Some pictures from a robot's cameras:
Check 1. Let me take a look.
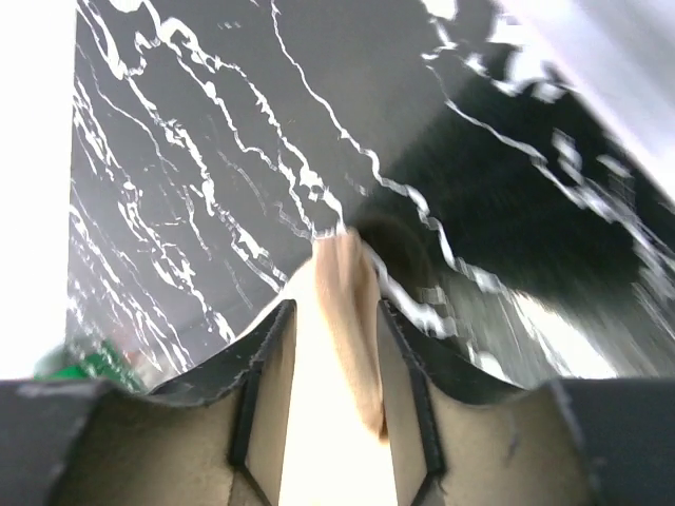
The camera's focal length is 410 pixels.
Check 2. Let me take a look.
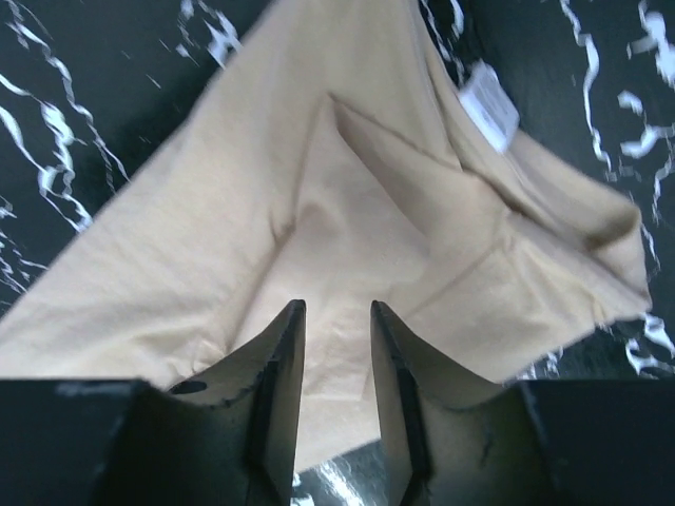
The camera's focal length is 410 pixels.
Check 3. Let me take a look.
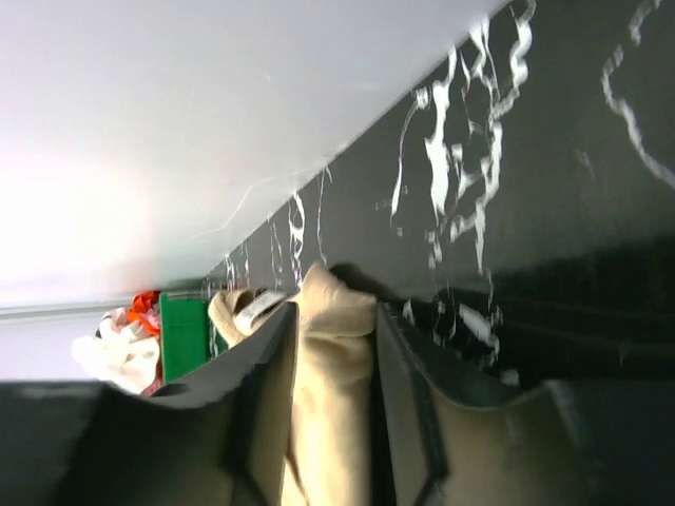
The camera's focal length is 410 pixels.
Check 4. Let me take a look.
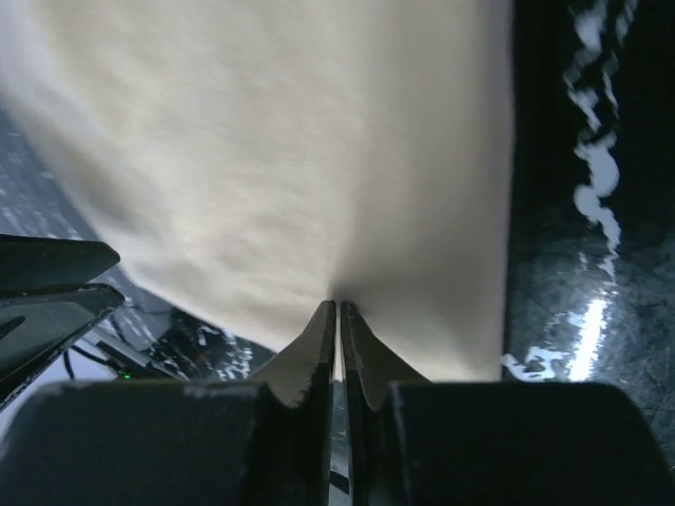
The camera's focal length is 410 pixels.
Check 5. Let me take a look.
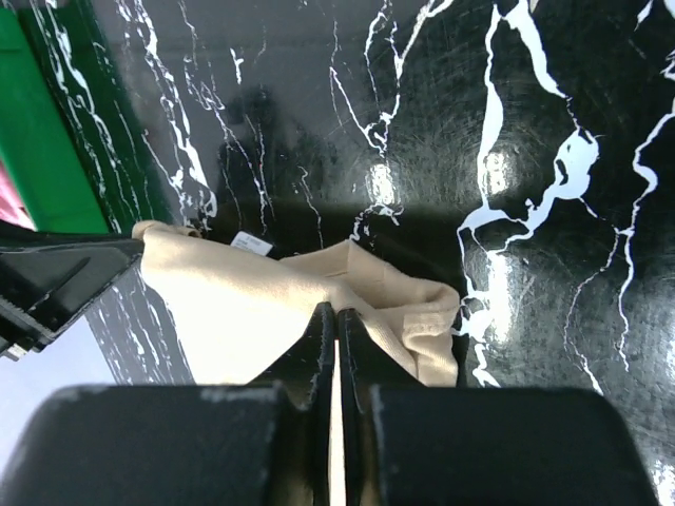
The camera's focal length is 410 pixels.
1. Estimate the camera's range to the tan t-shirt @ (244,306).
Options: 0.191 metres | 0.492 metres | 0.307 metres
0.191 metres
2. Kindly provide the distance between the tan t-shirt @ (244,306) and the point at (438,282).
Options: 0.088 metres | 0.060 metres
0.088 metres
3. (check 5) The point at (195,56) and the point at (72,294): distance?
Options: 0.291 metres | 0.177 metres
0.177 metres
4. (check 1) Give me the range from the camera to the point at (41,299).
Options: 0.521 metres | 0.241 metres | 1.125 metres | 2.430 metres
0.521 metres
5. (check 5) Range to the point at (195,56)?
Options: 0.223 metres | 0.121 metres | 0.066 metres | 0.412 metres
0.223 metres
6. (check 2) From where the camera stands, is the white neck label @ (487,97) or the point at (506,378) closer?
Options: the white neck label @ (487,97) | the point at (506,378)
the white neck label @ (487,97)
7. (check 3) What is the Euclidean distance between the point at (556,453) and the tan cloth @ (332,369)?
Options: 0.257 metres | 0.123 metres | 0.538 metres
0.123 metres
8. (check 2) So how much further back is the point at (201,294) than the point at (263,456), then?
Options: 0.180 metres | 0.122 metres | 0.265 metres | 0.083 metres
0.180 metres
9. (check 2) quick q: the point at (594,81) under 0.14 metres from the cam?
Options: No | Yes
No
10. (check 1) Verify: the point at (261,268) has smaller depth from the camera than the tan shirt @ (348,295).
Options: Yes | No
No
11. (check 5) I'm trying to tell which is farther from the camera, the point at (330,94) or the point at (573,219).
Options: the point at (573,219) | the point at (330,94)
the point at (330,94)
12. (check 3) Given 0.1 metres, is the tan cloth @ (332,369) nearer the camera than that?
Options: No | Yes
No
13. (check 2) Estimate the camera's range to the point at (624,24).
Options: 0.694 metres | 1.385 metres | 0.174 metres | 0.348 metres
0.174 metres
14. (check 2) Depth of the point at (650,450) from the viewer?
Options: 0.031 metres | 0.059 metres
0.031 metres
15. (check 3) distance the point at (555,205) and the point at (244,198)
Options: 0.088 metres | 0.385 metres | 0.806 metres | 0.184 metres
0.184 metres
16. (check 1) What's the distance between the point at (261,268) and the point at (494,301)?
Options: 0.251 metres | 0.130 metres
0.130 metres
